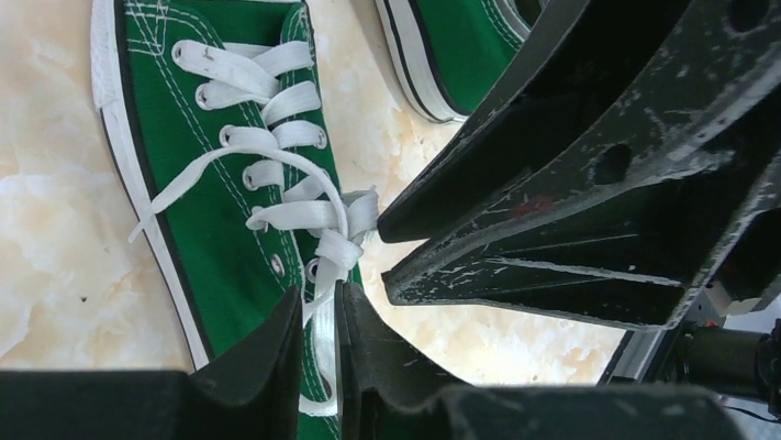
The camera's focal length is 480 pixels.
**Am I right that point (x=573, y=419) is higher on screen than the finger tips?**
No.

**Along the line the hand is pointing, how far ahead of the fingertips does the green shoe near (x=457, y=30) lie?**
Roughly 154 millimetres.

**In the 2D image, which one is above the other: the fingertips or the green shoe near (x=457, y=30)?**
The green shoe near (x=457, y=30).

